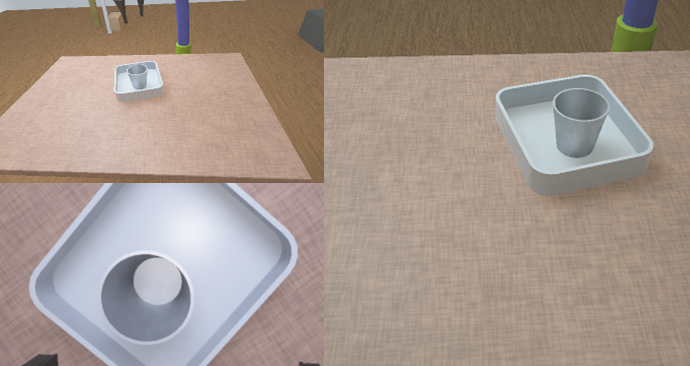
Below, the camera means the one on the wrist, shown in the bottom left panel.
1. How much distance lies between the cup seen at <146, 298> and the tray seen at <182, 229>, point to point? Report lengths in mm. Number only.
89
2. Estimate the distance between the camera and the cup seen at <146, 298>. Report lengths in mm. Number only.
388
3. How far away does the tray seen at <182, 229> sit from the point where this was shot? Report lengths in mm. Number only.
374
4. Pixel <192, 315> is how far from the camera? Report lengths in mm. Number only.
390
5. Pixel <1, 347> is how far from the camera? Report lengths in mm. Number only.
428
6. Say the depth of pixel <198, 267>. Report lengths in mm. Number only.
379
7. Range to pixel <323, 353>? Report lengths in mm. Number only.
381
